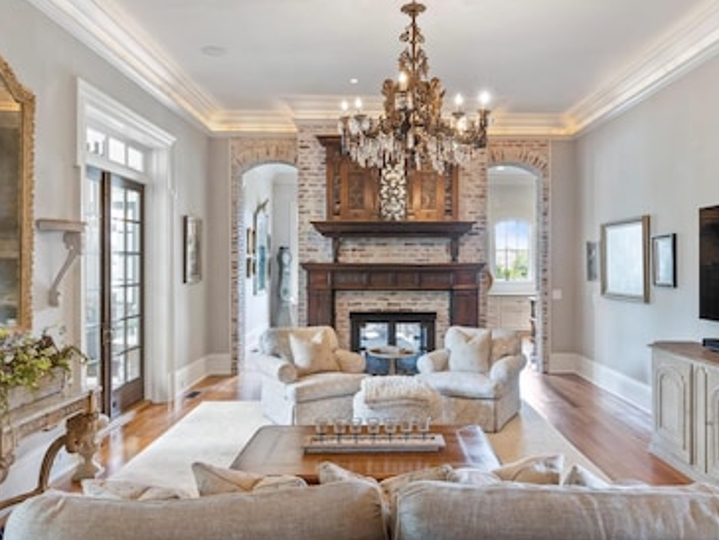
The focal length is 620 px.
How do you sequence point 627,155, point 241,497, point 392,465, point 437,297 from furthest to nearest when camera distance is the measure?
point 437,297 > point 627,155 > point 392,465 > point 241,497

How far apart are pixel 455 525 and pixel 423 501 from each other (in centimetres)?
9

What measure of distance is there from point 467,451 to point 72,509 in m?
2.40

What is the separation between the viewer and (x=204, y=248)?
7776mm

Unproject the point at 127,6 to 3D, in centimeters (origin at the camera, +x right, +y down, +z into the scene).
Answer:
(-168, -192, 458)

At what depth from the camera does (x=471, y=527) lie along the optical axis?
1466mm

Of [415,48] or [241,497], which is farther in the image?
[415,48]

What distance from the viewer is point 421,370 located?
19.6 ft

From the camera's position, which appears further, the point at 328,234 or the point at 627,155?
the point at 328,234

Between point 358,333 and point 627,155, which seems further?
point 358,333

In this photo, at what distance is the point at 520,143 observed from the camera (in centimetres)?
781

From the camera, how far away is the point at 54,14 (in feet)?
13.5

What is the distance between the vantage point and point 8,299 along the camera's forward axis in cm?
366

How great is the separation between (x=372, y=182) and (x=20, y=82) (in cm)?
445

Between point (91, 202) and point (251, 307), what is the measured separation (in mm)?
5721

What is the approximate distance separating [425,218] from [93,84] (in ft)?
13.5

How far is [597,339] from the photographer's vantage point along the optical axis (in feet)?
23.7

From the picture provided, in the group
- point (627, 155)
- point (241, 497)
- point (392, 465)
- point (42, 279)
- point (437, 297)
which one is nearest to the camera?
point (241, 497)

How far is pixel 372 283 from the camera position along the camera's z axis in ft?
24.9

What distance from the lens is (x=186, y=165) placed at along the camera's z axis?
7.10 meters

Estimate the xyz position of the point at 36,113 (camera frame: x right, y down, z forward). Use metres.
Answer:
(-2.01, -0.98, 3.96)

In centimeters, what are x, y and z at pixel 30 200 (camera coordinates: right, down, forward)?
(-196, -42, 381)

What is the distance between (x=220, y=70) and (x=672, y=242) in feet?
14.8
